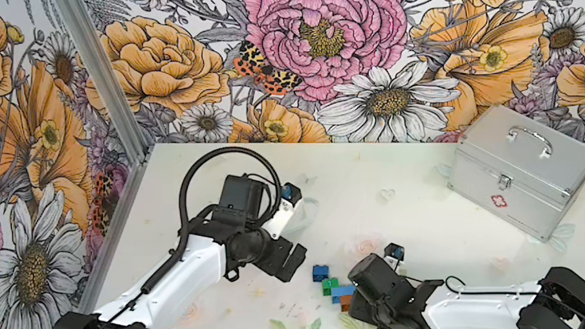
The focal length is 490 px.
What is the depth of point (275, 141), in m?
1.27
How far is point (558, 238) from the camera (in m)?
1.07
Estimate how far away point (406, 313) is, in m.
0.70
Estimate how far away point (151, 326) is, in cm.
48.0
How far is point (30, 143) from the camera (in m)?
0.86
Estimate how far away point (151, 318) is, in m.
0.49
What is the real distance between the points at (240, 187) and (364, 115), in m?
0.56
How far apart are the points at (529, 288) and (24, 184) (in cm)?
82.9
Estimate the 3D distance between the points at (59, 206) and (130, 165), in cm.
32.4
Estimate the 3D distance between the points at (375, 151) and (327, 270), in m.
0.40
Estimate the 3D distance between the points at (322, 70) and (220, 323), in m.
0.58
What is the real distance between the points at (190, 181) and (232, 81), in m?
0.47
